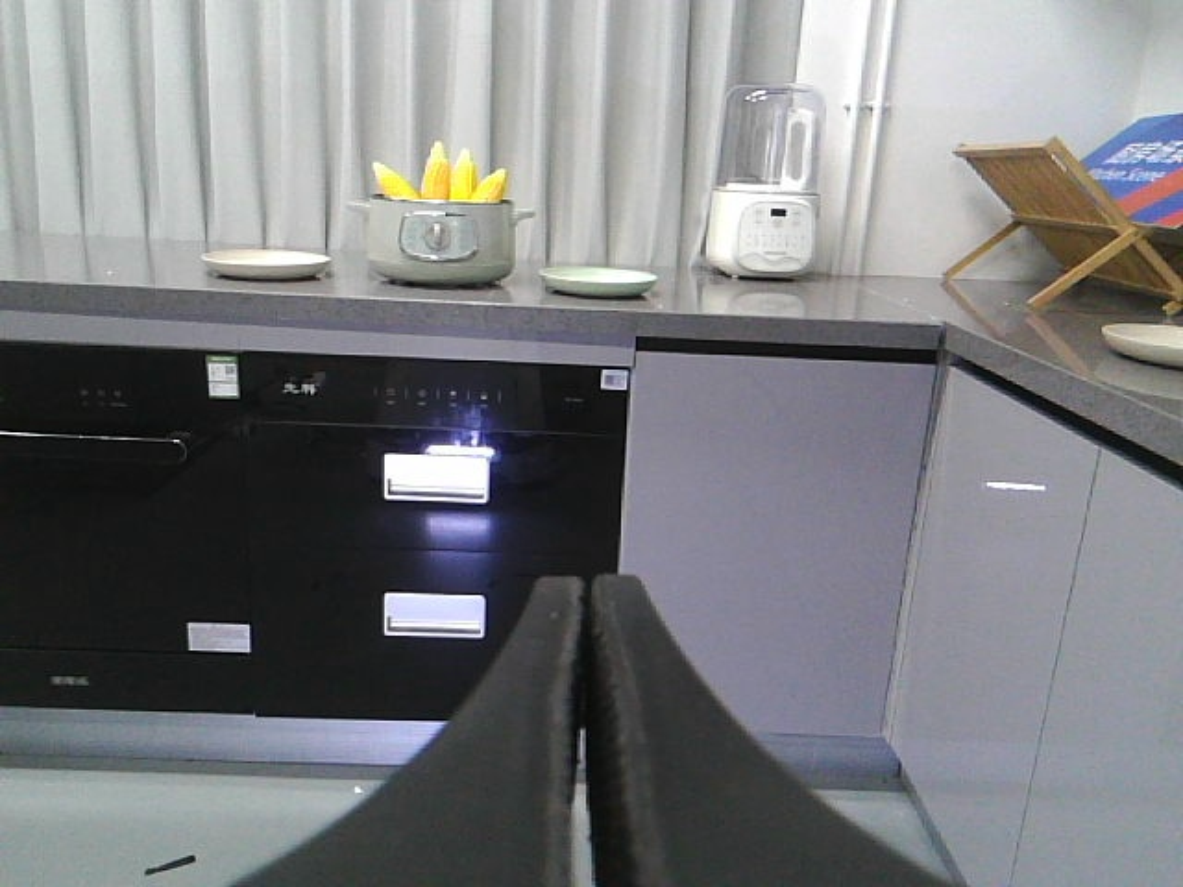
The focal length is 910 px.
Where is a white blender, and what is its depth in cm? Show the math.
Pixel: (766, 183)
Edge pixels: (716, 179), (818, 183)
Size in pixels = √((818 - 716)² + (183 - 179)²) = 102 px
Physical size ≈ 21.5 cm
Distance = focal length × physical size / size in pixels = 910 × 21.5 / 102 = 191.8 cm
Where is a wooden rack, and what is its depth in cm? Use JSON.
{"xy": [1065, 222], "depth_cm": 165.9}
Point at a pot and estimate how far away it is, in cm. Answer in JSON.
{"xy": [439, 244], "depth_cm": 142.6}
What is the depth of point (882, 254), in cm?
198.1
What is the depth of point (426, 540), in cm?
147.1
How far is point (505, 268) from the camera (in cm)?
151.7
